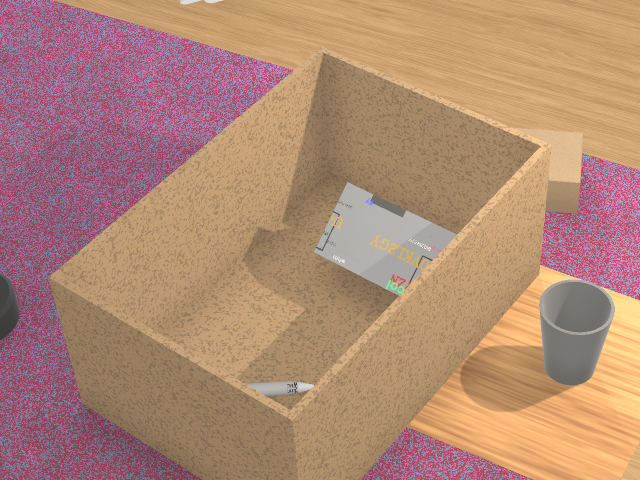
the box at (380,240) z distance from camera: 1.31 m.
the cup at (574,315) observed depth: 1.28 m.
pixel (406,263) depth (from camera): 1.30 m.
